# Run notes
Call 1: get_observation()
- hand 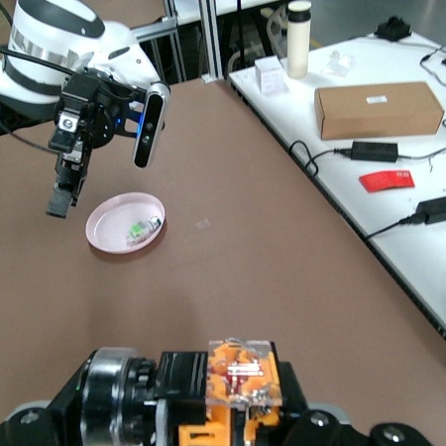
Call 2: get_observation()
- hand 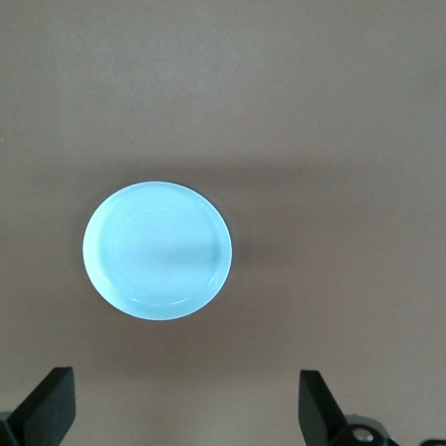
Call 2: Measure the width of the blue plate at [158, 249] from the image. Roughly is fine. about 186 millimeters
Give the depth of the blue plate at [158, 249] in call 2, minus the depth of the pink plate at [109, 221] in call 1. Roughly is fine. -403 millimeters
